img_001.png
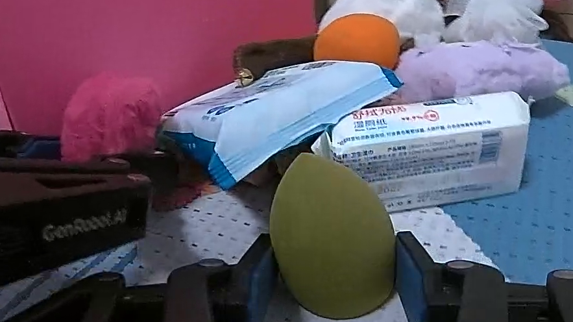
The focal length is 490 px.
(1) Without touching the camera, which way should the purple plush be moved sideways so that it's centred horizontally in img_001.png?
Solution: left
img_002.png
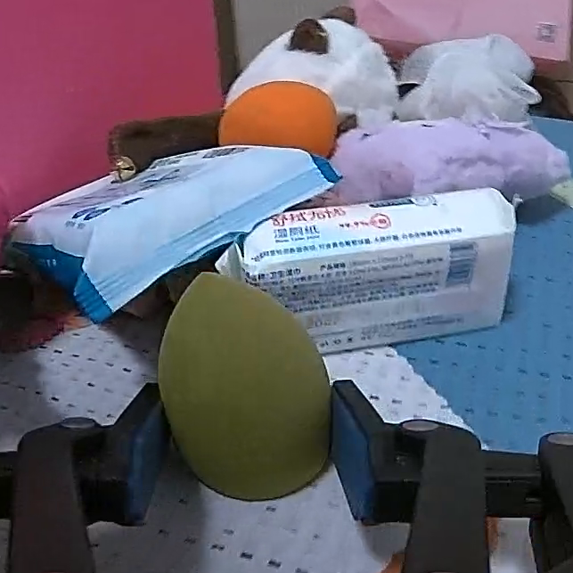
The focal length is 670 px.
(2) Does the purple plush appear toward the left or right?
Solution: right
